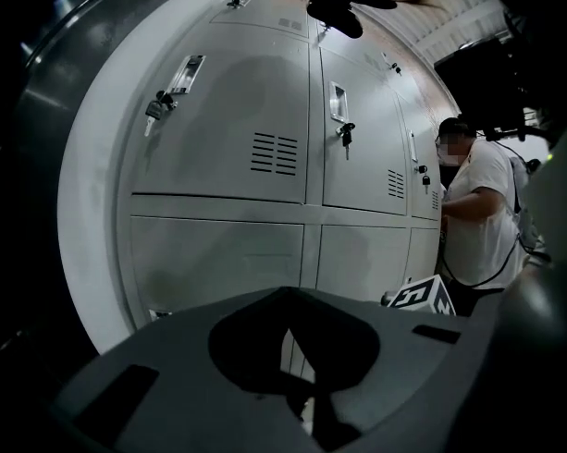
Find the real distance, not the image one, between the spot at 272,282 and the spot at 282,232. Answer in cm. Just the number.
7.9
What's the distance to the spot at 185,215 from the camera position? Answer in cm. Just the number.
16.5
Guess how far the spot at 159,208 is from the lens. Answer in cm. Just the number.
15.3
